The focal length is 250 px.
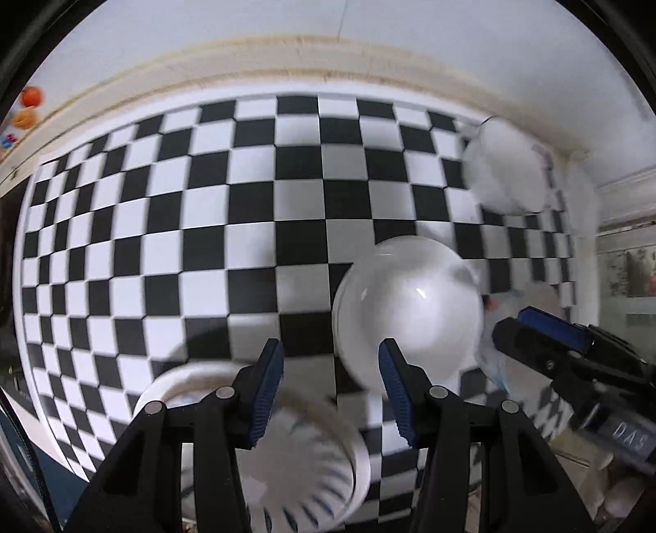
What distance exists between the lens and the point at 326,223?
0.20 meters

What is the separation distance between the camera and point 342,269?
0.663 ft

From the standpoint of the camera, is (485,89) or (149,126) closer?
(149,126)

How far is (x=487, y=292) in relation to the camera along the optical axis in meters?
0.22

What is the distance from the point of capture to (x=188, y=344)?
179 mm

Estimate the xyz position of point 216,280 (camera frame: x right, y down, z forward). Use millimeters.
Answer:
(-91, 2, 187)

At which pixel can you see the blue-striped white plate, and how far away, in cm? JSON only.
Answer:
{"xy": [287, 463], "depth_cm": 16.5}

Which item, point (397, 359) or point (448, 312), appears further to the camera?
point (448, 312)

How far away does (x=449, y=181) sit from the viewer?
22.5 cm

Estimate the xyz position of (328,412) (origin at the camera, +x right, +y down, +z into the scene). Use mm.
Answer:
(-1, 91, 152)

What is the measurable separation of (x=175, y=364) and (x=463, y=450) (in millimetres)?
212

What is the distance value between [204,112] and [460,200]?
28.2 cm

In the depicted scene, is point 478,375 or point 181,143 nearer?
point 181,143

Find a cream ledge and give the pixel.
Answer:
[287,45]

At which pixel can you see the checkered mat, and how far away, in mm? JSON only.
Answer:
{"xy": [205, 206], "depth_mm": 189}

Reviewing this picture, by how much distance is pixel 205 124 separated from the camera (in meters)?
0.19

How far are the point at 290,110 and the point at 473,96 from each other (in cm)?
24.7

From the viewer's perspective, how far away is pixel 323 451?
160 millimetres

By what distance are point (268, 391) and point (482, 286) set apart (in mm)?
227

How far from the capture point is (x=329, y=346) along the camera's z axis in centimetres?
19.6
